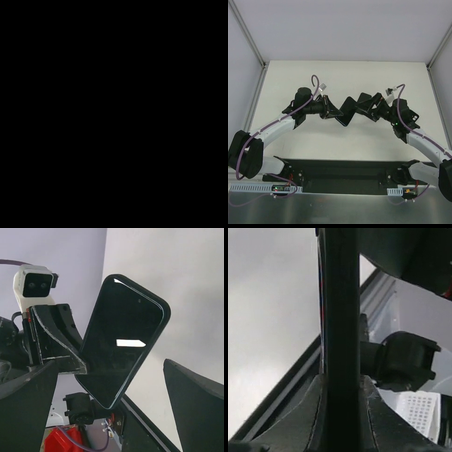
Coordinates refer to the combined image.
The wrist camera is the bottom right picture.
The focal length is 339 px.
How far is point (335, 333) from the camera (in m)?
0.11
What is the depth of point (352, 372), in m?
0.11
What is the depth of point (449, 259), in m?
0.25
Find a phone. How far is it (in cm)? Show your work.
Location: (339, 285)
Edge pixels: (320, 306), (358, 306)
Span in pixels = 358 - 320 = 38 px
Actual span ≈ 1.3 cm
Distance from the camera = focal length · actual span / span in pixels = 339 · 1.3 / 38 = 11.6 cm
